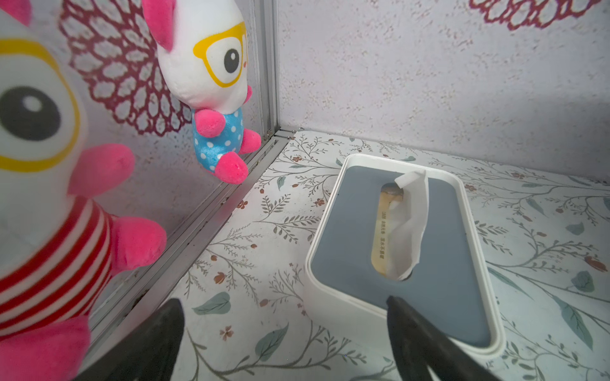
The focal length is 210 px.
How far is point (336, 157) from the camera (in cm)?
36.7
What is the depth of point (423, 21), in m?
0.32
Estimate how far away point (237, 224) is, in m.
0.27
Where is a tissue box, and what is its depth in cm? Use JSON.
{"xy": [448, 290], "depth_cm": 14.1}
